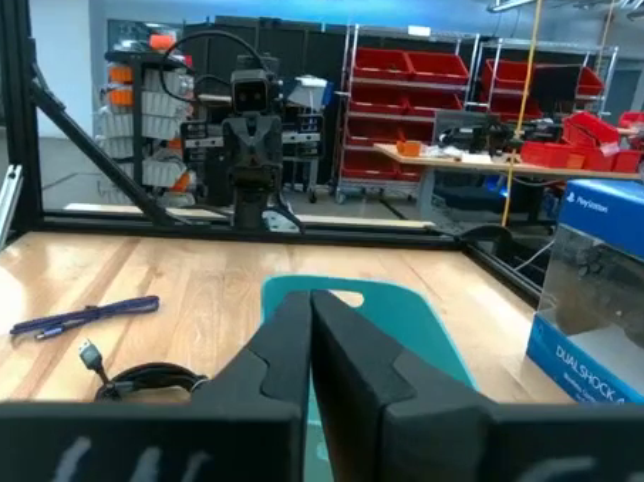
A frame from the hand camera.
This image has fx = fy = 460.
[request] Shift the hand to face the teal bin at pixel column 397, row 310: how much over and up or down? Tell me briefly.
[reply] It needs 11.1 centimeters to the right and 15.9 centimeters down.
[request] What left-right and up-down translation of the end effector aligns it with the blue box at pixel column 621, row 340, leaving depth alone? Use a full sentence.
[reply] Move the gripper 28.2 centimeters to the right and 16.0 centimeters down.
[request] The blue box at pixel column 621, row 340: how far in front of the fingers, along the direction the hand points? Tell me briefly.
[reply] 22.2 centimeters from the fingertips.
